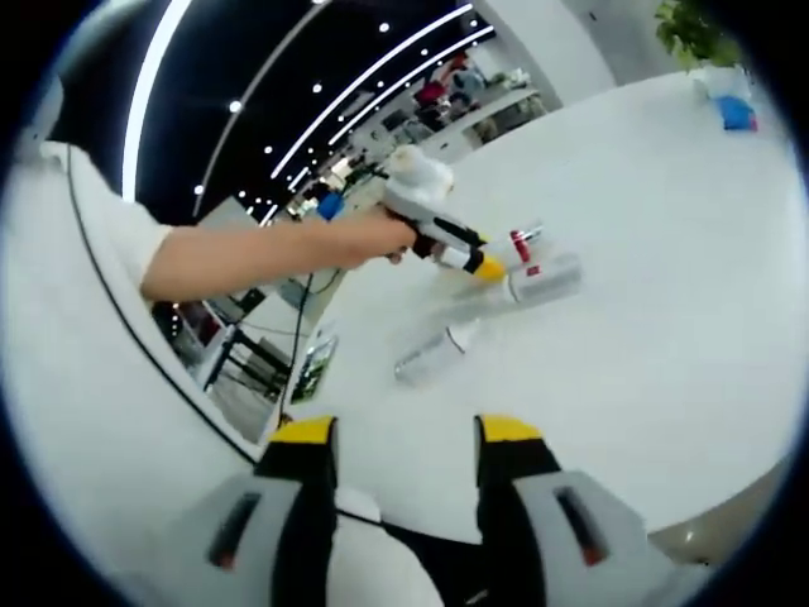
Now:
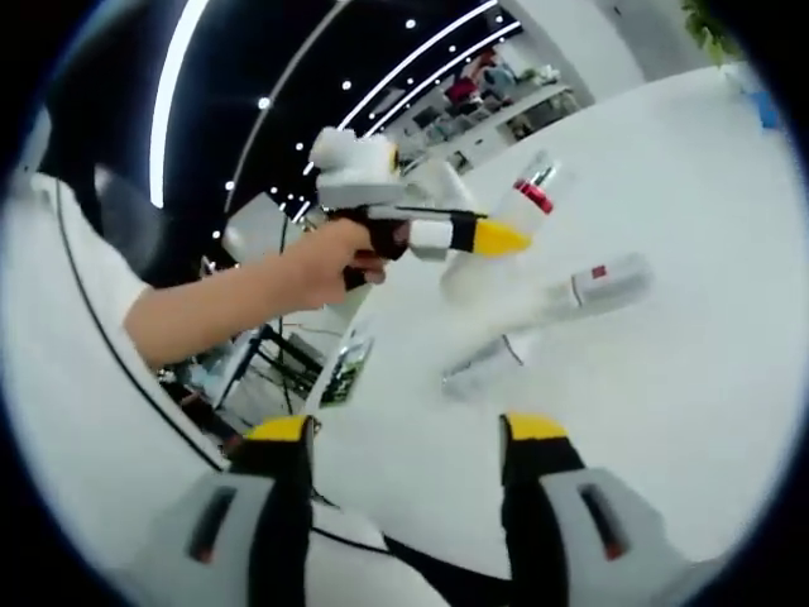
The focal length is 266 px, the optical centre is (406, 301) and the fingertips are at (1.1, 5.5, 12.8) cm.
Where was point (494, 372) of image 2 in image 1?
[440, 361]
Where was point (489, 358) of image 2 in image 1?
[435, 349]
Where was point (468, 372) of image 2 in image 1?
[417, 362]
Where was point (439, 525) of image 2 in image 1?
[399, 499]
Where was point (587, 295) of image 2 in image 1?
[523, 291]
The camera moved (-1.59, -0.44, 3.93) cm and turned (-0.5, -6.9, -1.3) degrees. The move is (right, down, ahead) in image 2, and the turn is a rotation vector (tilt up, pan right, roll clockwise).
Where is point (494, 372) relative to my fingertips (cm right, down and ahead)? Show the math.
Match in image 1: (440, 361)
Lens distortion: too large to triangulate
Depth ≈ 24.5 cm
Right of the camera ≈ 8.7 cm
Down from the camera ≈ 7.0 cm
Offset = (right, down, depth) - fingertips = (8.7, 7.0, 24.5) - (1.1, 5.5, 12.8) = (7.6, 1.5, 11.7) cm
Between the fingers? no
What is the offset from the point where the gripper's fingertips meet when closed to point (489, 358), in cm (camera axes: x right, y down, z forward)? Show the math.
Match in image 1: (435, 349)
Lens distortion: too large to triangulate
Depth ≈ 24.5 cm
Right of the camera ≈ 8.1 cm
Down from the camera ≈ 5.6 cm
Offset = (right, down, depth) - fingertips = (8.1, 5.6, 24.5) - (1.1, 5.5, 12.8) = (7.0, 0.1, 11.7) cm
Between the fingers? no
